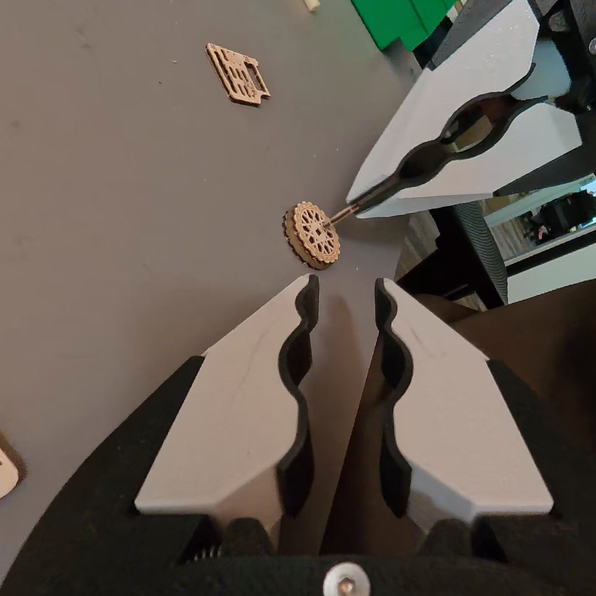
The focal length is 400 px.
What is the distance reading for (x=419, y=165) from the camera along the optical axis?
0.26 m

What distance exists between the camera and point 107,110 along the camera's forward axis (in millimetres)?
153

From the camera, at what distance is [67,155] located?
13.6 cm

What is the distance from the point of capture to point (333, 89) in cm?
30.6

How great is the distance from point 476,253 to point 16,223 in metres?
0.35

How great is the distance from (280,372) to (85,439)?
56 mm

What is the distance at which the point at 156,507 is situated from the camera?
66 millimetres

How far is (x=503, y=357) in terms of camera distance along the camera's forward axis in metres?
0.24

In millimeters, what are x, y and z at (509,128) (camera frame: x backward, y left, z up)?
(-160, -90, 72)

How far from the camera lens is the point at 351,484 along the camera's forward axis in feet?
0.65

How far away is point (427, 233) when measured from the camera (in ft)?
5.07

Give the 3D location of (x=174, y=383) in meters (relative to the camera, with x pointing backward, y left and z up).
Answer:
(-0.091, 0.026, -0.019)

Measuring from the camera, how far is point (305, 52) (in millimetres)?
294

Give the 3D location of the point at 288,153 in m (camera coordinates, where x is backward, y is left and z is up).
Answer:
(-0.230, 0.003, 0.081)
